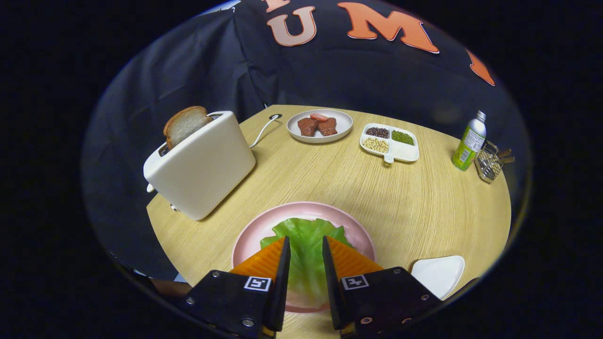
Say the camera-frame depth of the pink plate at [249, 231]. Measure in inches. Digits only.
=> 8.5
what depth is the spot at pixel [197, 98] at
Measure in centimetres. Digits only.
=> 64.1
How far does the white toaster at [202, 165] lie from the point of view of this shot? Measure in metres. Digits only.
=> 0.230
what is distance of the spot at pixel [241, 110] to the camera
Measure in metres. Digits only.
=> 0.892
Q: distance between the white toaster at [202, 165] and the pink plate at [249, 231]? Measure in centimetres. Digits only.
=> 15.4
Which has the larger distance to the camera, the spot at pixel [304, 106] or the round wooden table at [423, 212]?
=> spot at pixel [304, 106]
